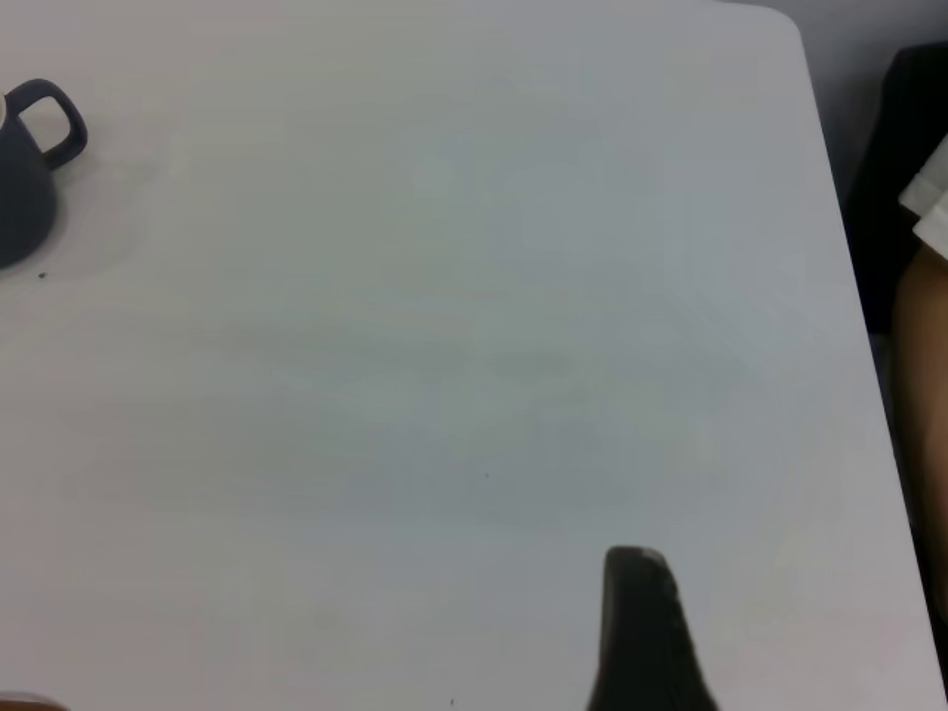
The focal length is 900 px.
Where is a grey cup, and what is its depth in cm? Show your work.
Position in the image: (22, 178)
Edge pixels: (43, 79), (43, 242)
Size in pixels = 242 − 79 = 163 px
Real size ≈ 9.6 cm
Distance from the camera = focal length × real size ÷ size in pixels = 900 × 9.6 ÷ 163 = 53.0 cm
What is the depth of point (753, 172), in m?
0.630
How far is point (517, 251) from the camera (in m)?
0.583
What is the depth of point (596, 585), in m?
0.473
